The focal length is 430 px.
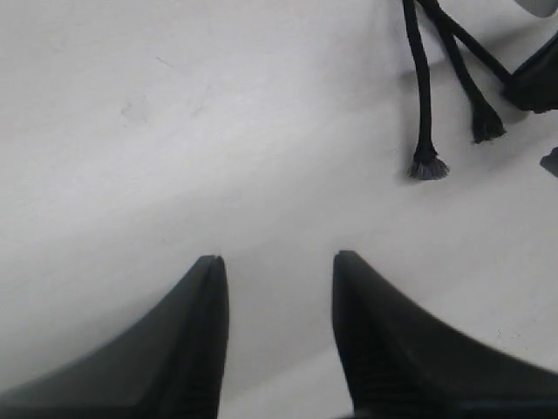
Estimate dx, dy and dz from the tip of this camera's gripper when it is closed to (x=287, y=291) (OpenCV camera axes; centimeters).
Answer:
(0.4, 3.2, 14.7)

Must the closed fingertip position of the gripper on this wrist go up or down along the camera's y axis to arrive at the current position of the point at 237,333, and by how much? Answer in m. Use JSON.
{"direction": "down", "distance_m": 0.055}

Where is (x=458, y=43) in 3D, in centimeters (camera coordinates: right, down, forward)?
(12.2, -9.9, 29.3)

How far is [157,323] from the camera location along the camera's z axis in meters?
0.081

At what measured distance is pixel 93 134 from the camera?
9.66 inches

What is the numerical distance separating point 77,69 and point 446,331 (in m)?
0.239

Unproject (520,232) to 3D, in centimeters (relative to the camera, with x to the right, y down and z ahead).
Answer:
(17.0, 3.0, 30.2)

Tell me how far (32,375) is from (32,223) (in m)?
0.083

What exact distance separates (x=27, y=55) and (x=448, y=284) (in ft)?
0.958

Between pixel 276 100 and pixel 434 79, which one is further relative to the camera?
pixel 434 79

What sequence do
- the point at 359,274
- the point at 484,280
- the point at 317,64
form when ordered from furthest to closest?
the point at 484,280 → the point at 317,64 → the point at 359,274

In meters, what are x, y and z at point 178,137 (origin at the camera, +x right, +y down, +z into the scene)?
(-0.059, -0.031, 0.255)

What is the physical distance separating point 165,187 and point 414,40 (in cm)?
18.7

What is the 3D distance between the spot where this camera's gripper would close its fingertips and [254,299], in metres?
0.148

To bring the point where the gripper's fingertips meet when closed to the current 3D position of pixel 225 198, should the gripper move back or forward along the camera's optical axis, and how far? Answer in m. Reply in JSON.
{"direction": "forward", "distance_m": 0.141}

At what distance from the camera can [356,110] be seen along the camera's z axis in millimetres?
278

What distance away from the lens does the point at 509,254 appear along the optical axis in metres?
0.300

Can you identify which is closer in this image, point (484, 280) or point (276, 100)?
point (276, 100)

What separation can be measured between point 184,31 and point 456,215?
0.693ft

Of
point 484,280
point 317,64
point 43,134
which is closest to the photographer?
point 43,134

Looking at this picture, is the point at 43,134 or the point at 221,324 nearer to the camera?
the point at 221,324

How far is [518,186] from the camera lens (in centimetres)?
30.2

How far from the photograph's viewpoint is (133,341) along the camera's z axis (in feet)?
0.244

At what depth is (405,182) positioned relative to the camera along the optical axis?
285 mm

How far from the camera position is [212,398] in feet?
0.328

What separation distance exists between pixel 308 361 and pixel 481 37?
24.5 centimetres

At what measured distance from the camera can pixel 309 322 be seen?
0.884 ft
